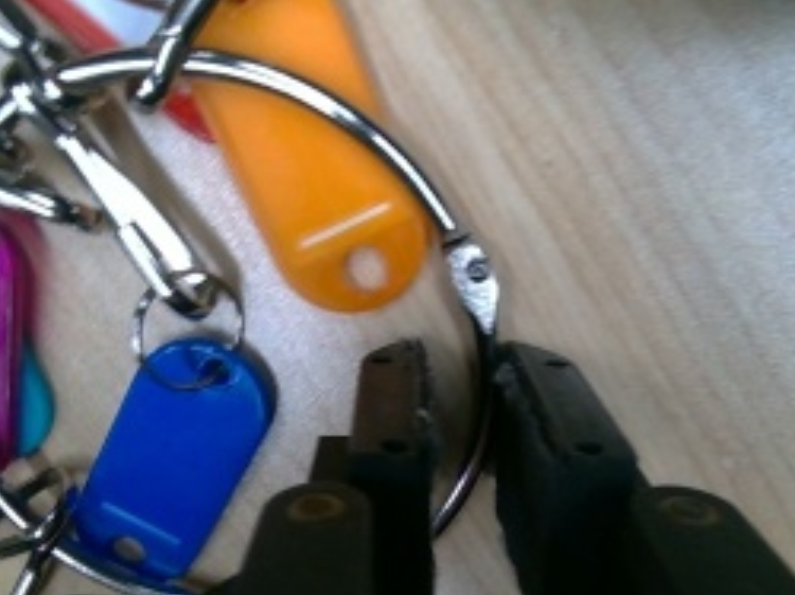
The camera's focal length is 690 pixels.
### Suppose the blue tag seen at (176, 453) leans over sideways onto the orange tag seen at (319, 173). Which side of the blue tag seen at (176, 453) should be propped, left or right, camera's view?
right

### Suppose a toss meant for the blue tag seen at (176, 453) hit the orange tag seen at (319, 173) instead. Did it go wide to the left or right of the target, as seen by the camera?
right

